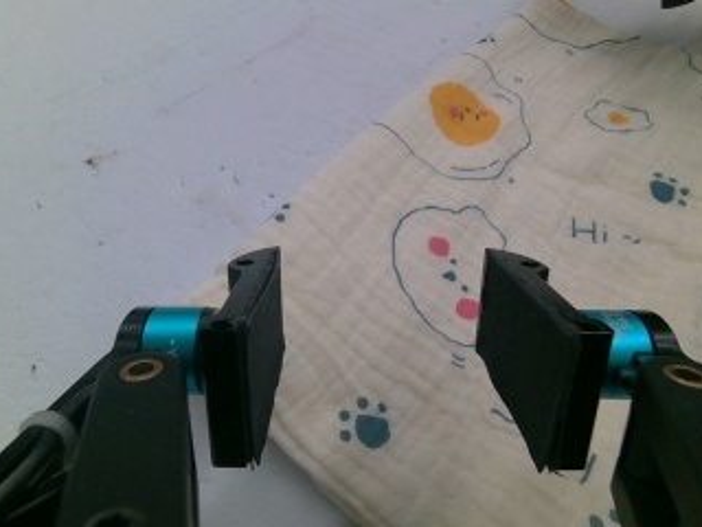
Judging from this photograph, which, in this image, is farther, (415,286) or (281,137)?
(281,137)

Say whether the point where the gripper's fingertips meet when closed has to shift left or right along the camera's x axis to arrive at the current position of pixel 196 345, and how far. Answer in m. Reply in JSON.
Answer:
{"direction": "left", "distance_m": 0.031}

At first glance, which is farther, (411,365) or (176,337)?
(411,365)

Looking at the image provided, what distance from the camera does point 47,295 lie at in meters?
0.150

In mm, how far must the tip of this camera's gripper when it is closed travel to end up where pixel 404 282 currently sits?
54

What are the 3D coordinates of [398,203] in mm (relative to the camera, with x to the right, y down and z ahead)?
(18, -23, 187)

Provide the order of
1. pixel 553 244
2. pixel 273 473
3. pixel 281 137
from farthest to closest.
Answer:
pixel 281 137
pixel 553 244
pixel 273 473

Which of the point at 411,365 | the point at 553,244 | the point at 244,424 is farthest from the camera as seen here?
the point at 553,244

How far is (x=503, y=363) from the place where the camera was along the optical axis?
0.094 meters

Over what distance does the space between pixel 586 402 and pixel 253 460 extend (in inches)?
2.06

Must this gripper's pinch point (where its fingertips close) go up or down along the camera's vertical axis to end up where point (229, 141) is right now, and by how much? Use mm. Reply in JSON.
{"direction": "up", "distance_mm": 60}

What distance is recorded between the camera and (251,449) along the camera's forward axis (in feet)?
0.242

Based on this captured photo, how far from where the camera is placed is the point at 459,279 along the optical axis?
0.169 metres

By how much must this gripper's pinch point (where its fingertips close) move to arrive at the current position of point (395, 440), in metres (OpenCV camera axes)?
(0.007, 0.042, 0.020)

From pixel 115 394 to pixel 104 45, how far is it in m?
0.238

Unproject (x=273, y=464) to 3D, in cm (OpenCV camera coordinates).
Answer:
(-2.1, 5.4, 12.8)

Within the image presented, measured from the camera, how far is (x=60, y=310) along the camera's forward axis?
0.148m

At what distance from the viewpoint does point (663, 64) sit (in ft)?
0.892

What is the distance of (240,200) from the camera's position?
18.2 centimetres

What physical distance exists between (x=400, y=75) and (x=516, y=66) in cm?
6.2

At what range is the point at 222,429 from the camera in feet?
0.241

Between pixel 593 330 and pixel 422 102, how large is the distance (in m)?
0.162

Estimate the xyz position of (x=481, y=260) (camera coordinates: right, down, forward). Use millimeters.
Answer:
(47, -1, 175)

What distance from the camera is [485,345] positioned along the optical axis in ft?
0.341

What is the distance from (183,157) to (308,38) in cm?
11.1

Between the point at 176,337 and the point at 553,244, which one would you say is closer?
the point at 176,337
